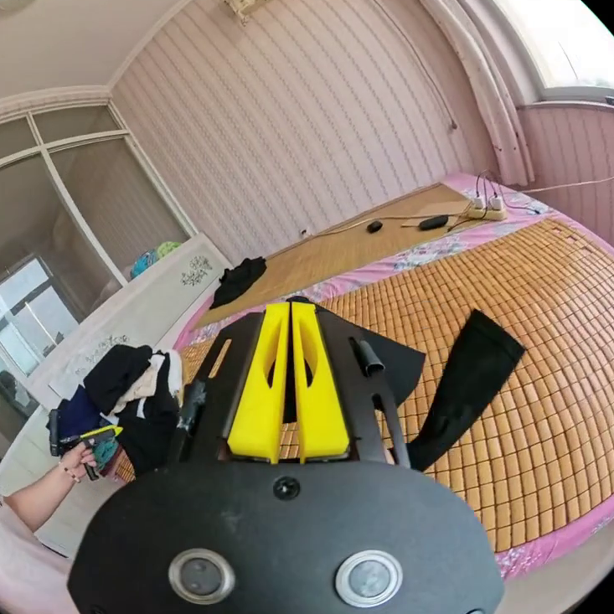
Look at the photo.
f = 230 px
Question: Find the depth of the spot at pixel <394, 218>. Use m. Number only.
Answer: 1.36

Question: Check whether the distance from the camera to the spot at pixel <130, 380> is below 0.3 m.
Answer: no

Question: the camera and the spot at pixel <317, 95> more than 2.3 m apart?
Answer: no

